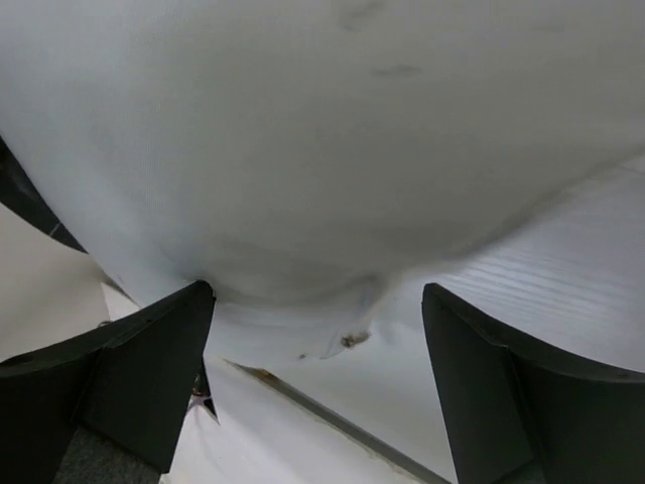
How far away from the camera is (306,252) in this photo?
0.17 meters

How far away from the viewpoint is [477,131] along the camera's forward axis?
0.515ft

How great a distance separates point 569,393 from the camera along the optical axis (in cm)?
5.7

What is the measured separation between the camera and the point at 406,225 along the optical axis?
180 millimetres

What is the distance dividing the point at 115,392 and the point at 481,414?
8.2 cm

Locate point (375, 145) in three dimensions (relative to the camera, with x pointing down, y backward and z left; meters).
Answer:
(-0.039, -0.164, -0.019)

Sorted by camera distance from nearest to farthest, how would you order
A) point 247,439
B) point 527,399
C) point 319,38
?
1. point 527,399
2. point 319,38
3. point 247,439

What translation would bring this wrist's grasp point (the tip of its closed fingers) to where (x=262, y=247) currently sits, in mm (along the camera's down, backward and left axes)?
(-16, -18, 23)

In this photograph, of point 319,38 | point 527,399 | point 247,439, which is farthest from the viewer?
point 247,439

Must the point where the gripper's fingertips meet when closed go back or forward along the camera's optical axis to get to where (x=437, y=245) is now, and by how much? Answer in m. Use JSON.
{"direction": "forward", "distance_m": 0.040}

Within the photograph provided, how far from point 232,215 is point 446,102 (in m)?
0.10

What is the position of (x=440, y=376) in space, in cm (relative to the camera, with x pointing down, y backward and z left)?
(4.3, -12.5, -3.5)

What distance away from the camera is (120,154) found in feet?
0.50

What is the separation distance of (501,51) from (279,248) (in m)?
0.11

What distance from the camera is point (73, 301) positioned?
76.1 cm

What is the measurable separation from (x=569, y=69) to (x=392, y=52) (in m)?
0.06

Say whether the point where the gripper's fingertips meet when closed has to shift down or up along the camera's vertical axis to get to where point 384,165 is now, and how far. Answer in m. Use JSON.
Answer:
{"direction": "up", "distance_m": 0.050}

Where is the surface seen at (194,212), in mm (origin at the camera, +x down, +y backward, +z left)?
(-11, -159, 55)

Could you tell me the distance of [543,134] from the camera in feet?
0.50

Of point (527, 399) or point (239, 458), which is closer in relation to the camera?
point (527, 399)

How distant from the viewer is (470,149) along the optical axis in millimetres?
161

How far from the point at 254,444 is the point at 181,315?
45.4 cm

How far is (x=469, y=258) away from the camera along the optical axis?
7.76 inches

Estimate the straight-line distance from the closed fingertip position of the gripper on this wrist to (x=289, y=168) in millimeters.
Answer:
51

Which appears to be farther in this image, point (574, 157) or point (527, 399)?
point (574, 157)

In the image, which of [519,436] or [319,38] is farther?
[319,38]

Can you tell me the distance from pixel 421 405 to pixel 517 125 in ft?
0.71
